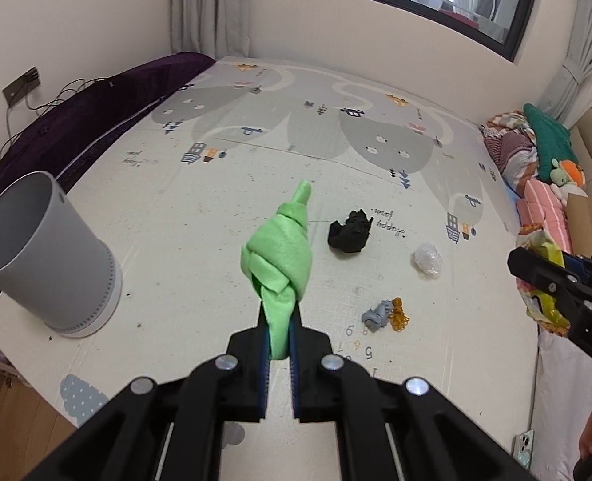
The distance from the camera to pixel column 238, row 284 comes out to 0.554 m.
The 3D distance between pixel column 89, row 205 and pixel column 238, row 284 comes to 0.519 m.
From pixel column 89, row 125 to pixel column 284, row 345 it is 1.040 m.
Checking pixel column 416, row 361 against pixel column 311, row 21, the farther from the camera turns out to be pixel column 311, row 21.
The distance from the camera to pixel column 433, row 146 comes out to 0.961 m.
Between pixel column 284, row 345 and pixel column 89, row 205, the one that lies farther from the camera is pixel column 89, row 205.
The depth of pixel column 89, row 125 is 0.695 m.
